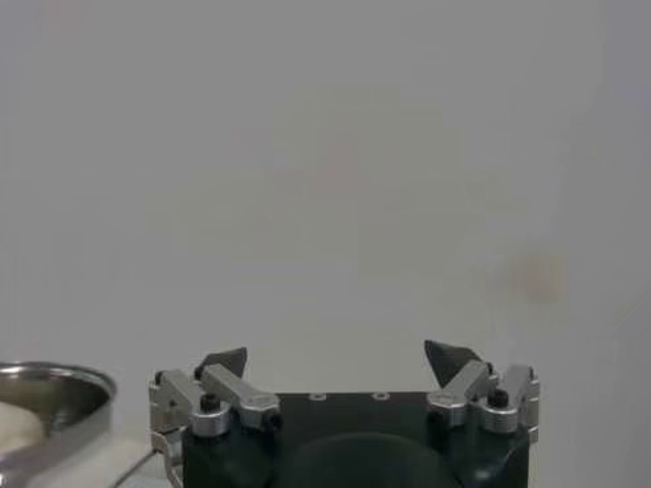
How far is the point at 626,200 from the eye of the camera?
0.558 m

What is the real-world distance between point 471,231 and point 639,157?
22.6cm

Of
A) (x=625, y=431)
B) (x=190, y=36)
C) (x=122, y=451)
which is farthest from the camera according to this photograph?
(x=190, y=36)

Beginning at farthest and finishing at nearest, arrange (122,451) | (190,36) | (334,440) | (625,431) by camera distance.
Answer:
(190,36) → (625,431) → (122,451) → (334,440)

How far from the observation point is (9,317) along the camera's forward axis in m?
0.712

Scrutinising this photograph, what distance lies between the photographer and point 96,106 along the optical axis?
0.679m

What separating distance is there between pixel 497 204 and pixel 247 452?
1.727 feet

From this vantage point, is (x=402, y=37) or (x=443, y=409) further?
(x=402, y=37)

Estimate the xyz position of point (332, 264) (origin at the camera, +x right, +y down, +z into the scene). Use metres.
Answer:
(0.009, 0.029, 0.613)

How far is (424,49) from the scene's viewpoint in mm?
597

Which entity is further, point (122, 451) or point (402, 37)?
point (402, 37)

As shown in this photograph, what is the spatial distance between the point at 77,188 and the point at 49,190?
53 mm

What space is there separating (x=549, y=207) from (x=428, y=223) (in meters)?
0.155

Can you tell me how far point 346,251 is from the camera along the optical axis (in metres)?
0.610

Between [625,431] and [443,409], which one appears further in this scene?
[625,431]

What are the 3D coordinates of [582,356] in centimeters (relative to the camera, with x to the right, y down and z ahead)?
(33.3, 14.5, 56.3)

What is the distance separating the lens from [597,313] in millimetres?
561

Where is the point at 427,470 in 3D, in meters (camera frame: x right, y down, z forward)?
(0.029, 0.064, 0.123)

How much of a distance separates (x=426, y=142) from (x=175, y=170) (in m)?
0.366

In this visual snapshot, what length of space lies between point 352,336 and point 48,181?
1.777ft

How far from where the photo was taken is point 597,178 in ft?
1.848

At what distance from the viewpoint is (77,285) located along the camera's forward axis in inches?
27.16

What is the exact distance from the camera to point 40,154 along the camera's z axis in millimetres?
697
